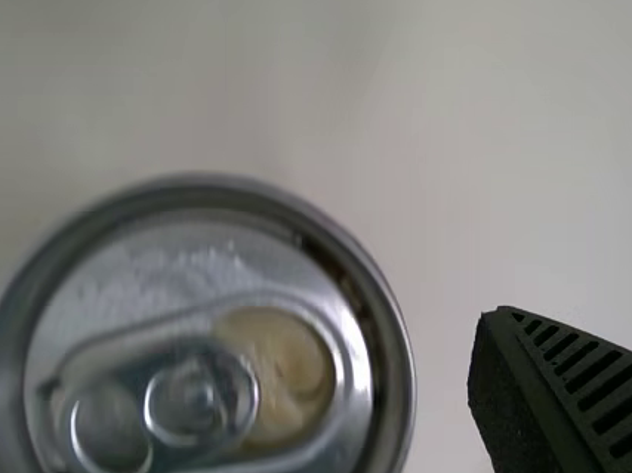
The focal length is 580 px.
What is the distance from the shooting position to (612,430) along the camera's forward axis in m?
0.078

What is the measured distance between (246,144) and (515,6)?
0.119m

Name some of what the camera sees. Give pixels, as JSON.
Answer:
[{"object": "purple can", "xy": [193, 386]}]

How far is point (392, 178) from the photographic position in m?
0.227

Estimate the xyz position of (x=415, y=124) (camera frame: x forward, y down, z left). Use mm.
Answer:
(228, -43, -38)

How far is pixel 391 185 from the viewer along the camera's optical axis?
0.226 m

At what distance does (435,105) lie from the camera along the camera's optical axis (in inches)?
9.00

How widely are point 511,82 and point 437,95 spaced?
0.030 m

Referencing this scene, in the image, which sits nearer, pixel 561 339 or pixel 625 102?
pixel 561 339

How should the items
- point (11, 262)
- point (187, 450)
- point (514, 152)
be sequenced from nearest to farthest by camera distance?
1. point (187, 450)
2. point (11, 262)
3. point (514, 152)

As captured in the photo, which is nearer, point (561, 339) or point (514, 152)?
point (561, 339)

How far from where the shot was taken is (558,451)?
7.7 centimetres

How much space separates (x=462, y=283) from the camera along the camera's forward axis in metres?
0.229

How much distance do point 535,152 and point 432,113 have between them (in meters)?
0.044

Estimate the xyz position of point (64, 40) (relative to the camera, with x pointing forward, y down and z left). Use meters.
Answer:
(0.213, -0.072, 0.093)

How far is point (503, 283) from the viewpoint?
23.1 centimetres

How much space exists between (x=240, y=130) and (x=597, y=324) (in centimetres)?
16.3

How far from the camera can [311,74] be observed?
0.223m
